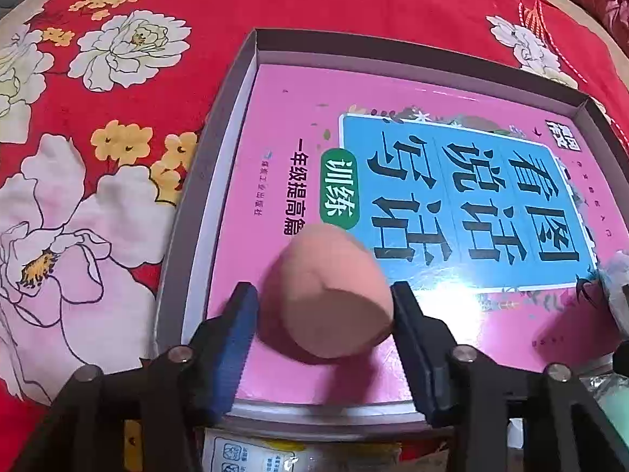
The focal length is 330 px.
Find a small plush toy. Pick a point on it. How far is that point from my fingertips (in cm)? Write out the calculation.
Where the fingertips would meet: pixel (324, 290), depth ≈ 13.1 cm
Small plush toy: pixel (336, 298), depth ≈ 9.9 cm
Ahead = object depth - fingertip depth = 9.9 - 13.1 = -3.2 cm
Right of the fingertips ≈ 0.4 cm
Down from the fingertips ≈ -0.6 cm
Total distance = √(ahead² + right² + down²) = √((-3.2)² + 0.4² + (-0.6)²) = 3.3 cm
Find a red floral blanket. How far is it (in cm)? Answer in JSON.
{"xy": [45, 122], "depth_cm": 15.9}
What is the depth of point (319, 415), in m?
0.104
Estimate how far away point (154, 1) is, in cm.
24.5
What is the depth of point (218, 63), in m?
0.209
